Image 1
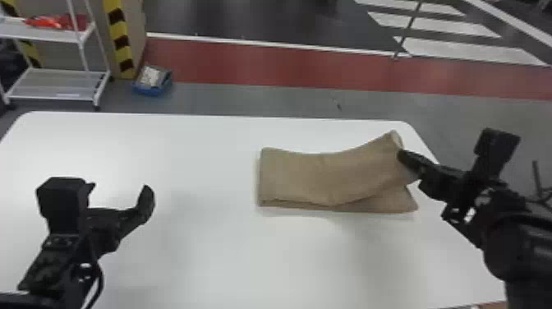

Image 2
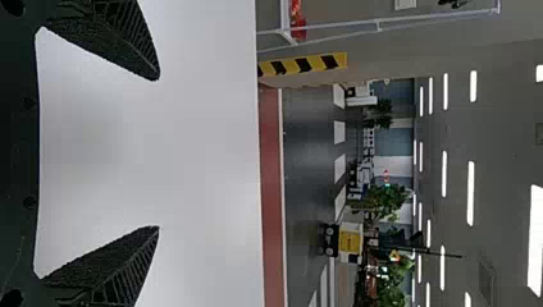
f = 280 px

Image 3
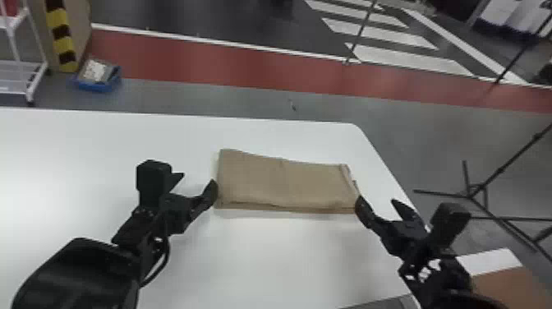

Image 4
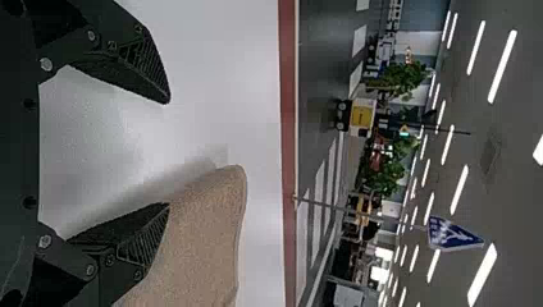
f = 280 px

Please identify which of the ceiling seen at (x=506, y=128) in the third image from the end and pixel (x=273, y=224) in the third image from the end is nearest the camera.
Pretty sure it's pixel (x=273, y=224) in the third image from the end.
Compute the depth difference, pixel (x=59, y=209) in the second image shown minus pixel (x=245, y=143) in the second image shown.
That's about -0.9 ft.
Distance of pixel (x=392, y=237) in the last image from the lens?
Somewhere near 35.6 ft.
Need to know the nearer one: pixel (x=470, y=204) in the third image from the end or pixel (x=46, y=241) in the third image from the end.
Pixel (x=46, y=241) in the third image from the end, I think.
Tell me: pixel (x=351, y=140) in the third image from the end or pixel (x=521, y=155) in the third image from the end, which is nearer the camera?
Pixel (x=521, y=155) in the third image from the end, by the look of it.
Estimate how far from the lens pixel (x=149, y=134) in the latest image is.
It's about 0.8 ft away.
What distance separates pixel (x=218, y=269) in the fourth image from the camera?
Approximately 1.2 ft.
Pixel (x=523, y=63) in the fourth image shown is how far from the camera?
13.6 ft from the camera.
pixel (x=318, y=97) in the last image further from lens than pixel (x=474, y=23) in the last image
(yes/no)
No
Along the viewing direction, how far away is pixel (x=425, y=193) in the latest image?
30.9 ft from the camera.
